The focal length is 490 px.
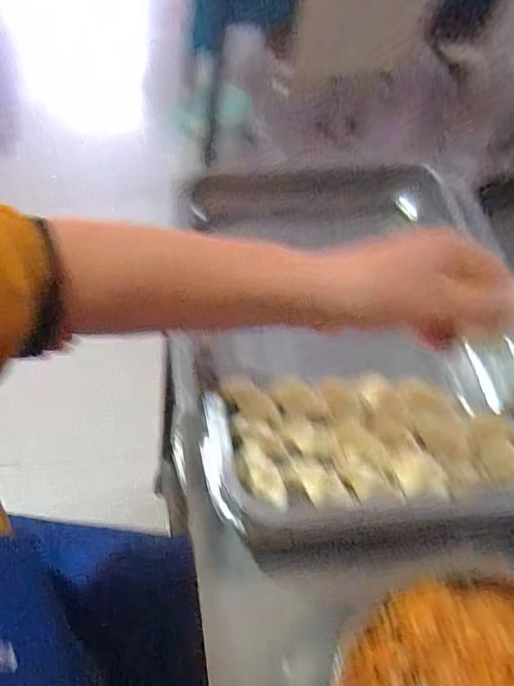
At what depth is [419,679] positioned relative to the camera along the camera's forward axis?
12.83 inches

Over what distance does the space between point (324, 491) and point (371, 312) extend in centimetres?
14.0

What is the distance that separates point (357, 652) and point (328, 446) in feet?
0.504

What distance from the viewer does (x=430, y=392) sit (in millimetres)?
459

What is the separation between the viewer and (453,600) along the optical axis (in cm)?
37.5

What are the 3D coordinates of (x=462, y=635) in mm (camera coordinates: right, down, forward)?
(140, 217, 360)

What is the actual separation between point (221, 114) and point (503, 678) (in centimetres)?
184.8

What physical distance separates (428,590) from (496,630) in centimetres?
5.3

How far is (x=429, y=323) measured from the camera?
1.182ft

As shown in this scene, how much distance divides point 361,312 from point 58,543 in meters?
0.364

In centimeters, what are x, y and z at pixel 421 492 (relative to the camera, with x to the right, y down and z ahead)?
(11.6, 12.4, 39.7)

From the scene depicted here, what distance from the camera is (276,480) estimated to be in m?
0.380

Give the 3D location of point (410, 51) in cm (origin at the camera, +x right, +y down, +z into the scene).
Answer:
(38.6, -80.4, 182.7)

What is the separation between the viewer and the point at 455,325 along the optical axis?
361 millimetres

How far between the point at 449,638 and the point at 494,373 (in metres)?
0.282

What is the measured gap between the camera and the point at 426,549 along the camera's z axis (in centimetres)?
41.3

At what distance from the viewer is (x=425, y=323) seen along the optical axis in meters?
0.360

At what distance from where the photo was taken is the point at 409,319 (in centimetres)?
36.0
